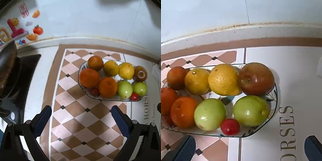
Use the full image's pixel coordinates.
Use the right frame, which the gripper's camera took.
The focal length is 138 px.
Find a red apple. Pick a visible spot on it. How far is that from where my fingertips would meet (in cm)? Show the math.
Where the fingertips would meet: at (250, 135), depth ≈ 12.9 cm
Red apple: at (256, 79), depth ≈ 22.6 cm
Ahead = object depth - fingertip depth = 22.6 - 12.9 = 9.7 cm
Right of the fingertips ≈ 1.1 cm
Down from the fingertips ≈ -6.7 cm
Distance = sqrt(ahead^2 + right^2 + down^2) = sqrt(9.7^2 + 1.1^2 + (-6.7)^2) = 11.8 cm
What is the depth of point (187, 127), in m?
0.239
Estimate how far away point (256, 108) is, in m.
0.211
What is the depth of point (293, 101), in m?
0.271
